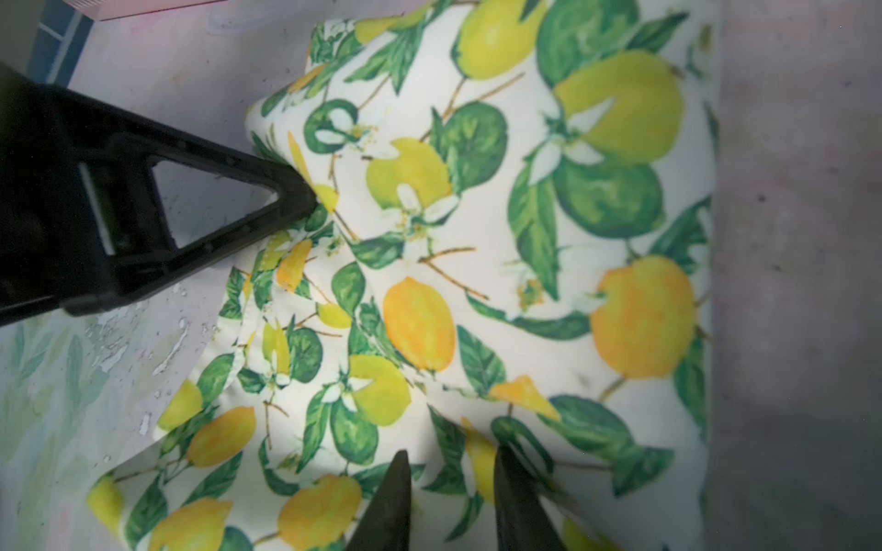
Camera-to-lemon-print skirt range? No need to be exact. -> Around 7 centimeters.
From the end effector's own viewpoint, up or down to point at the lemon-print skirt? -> Up.
